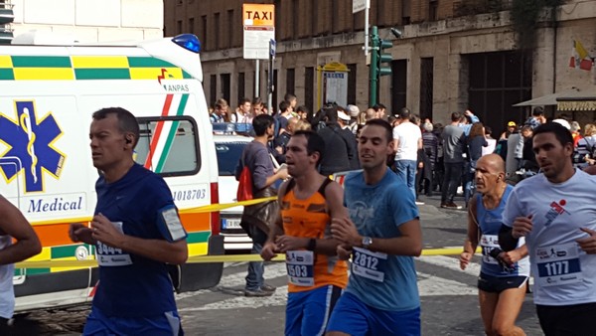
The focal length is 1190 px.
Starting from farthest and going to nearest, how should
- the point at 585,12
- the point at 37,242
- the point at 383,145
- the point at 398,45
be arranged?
the point at 398,45, the point at 585,12, the point at 383,145, the point at 37,242

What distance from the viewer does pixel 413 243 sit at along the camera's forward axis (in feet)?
20.0

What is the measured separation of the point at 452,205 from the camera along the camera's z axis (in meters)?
21.6

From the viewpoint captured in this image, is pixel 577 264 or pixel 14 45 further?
pixel 14 45

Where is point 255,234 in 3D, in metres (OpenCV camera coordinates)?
(-0.40, 0.62, 11.19)

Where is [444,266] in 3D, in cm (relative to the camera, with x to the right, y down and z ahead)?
(163, 110, 1318)

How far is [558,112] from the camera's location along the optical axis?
32812 mm

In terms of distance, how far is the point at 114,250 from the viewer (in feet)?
17.8

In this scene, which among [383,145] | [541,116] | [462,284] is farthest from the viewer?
[541,116]

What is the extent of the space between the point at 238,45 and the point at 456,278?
153 ft

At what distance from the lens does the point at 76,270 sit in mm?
8984

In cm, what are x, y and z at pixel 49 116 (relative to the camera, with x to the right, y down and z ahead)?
(-184, -38, 877)

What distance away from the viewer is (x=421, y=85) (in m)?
41.2

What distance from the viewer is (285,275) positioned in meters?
12.5

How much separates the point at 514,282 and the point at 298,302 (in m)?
1.49

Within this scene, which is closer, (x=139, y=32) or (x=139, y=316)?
(x=139, y=316)

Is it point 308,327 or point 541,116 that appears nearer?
point 308,327

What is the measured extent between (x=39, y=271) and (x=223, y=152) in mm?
6328

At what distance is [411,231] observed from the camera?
6.12m

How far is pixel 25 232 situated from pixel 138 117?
4.27 metres

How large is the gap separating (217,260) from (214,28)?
53.1 metres

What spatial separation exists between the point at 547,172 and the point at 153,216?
6.94 ft

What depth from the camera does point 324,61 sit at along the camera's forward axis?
48688 mm
